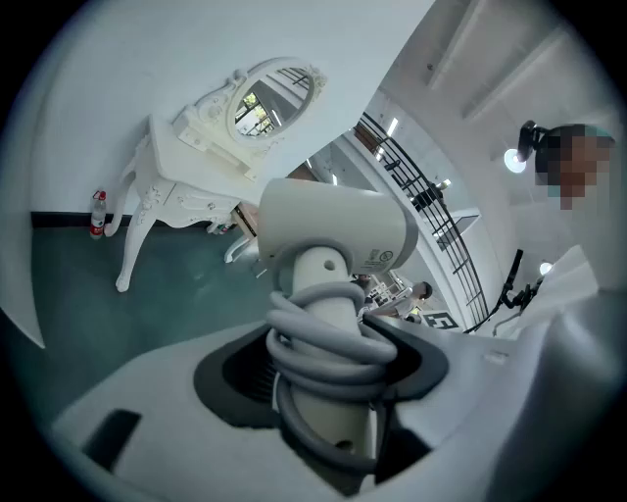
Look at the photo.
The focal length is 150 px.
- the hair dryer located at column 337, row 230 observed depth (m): 0.104
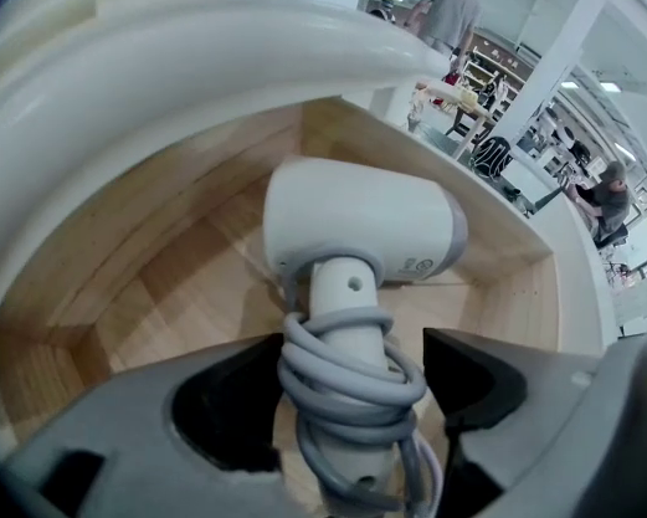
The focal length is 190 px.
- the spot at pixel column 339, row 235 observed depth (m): 0.099
